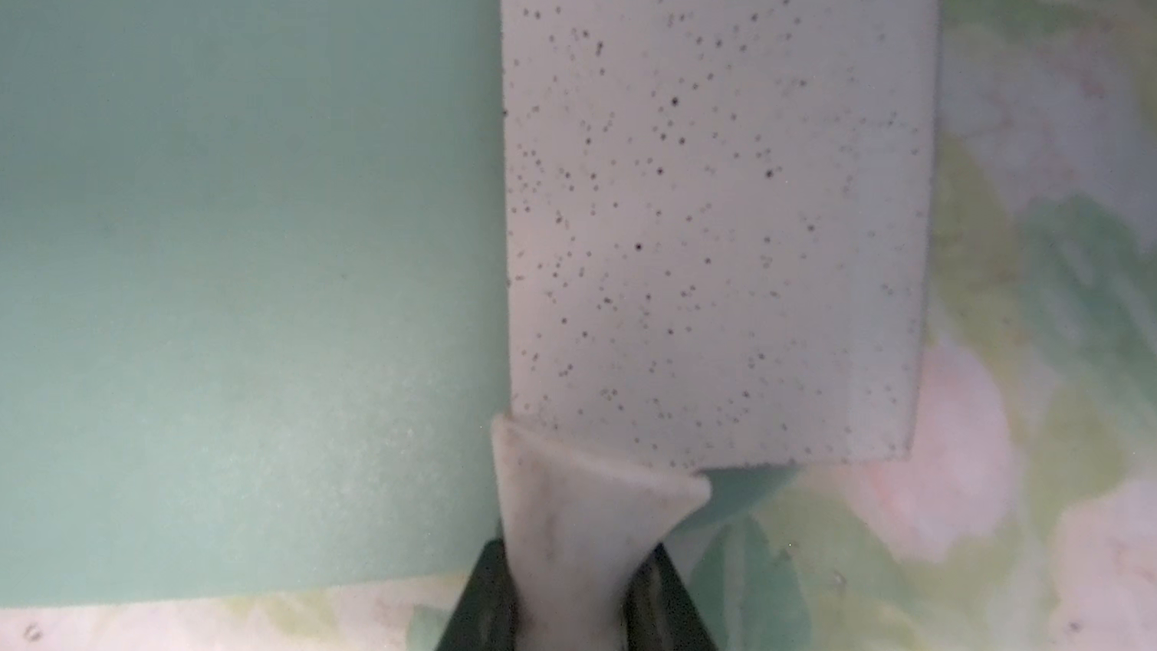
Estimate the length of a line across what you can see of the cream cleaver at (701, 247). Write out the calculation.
Real size ≈ 6.9 cm
Edge pixels: (508, 246), (924, 249)
Size in the image = √((924 − 508)² + (249 − 246)²) = 416 px
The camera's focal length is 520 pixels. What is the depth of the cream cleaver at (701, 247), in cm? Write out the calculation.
Distance from the camera = focal length × real size / size in the image = 520 × 6.9 / 416 = 8.6 cm
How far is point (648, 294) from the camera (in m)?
0.09
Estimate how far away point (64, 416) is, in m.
0.10
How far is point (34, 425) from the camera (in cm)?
10.2
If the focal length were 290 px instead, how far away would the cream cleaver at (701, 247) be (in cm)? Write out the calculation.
Distance from the camera = focal length × real size / size in the image = 290 × 6.9 / 416 = 4.8 cm
